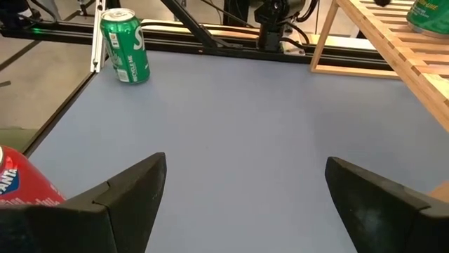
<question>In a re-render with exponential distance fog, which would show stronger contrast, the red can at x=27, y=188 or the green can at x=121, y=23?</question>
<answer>The red can.</answer>
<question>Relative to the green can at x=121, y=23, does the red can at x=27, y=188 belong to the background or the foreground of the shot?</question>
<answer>The foreground.</answer>
